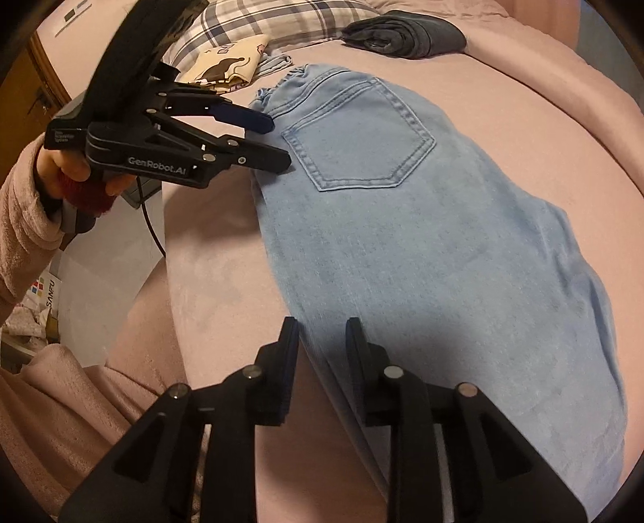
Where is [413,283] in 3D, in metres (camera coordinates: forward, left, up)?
(0.115, -0.044, -0.010)

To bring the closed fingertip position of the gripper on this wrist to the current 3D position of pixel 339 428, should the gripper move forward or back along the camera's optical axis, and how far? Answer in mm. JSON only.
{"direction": "back", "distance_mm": 27}

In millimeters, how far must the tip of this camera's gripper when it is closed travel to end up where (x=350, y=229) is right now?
56

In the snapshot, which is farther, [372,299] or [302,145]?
[302,145]

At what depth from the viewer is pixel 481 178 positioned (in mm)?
132

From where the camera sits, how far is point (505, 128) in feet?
0.579

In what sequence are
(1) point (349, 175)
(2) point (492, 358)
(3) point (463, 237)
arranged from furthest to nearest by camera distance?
(1) point (349, 175), (3) point (463, 237), (2) point (492, 358)

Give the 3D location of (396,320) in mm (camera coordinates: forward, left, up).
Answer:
(109, -34, -26)

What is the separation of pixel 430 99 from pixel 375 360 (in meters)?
0.276

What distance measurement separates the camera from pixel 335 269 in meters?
0.122

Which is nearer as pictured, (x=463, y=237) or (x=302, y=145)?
(x=463, y=237)

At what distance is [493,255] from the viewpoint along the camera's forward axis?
4.48 inches

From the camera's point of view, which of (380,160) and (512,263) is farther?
(380,160)

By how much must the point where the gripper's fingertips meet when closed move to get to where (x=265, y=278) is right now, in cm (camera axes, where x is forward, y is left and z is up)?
(1.1, 3.5, 2.8)

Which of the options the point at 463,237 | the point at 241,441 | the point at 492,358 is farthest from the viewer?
the point at 463,237

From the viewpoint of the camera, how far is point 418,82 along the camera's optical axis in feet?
0.774

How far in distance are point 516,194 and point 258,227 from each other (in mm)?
174

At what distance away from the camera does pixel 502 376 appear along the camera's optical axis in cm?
8.8

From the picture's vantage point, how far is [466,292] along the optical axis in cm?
10.8

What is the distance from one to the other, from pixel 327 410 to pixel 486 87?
0.395m

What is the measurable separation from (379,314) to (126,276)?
127.4cm

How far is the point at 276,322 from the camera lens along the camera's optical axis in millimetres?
128

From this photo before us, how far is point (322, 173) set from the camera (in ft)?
0.507

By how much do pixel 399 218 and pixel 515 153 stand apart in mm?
159

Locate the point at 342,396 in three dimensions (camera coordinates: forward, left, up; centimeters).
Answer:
(10.5, -0.9, -6.3)

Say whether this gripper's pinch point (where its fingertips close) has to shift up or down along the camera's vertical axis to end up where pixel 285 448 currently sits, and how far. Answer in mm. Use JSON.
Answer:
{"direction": "down", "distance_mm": 59}

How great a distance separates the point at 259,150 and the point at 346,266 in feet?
0.269
